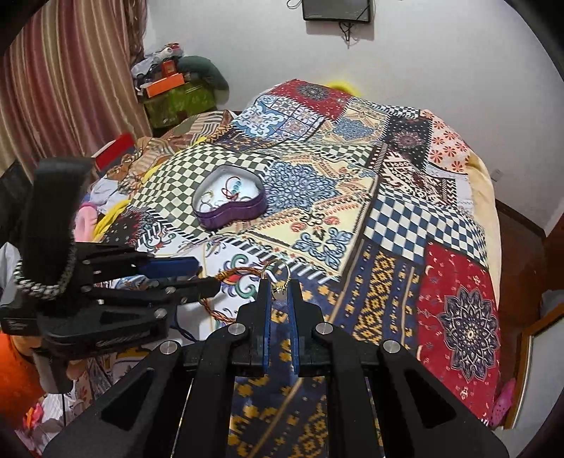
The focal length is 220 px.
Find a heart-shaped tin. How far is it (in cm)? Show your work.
Position in the image: (231, 208)
Edge pixels: (191, 205), (263, 184)
Span in pixels = sqrt((263 - 191)**2 + (205 - 184)**2) = 75 px
True span ~ 10.1 cm
Distance from the camera = focal length * true span / span in pixels = 220 * 10.1 / 75 = 29.6 cm
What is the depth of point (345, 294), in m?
0.182
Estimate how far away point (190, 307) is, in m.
0.176
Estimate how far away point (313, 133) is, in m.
0.526
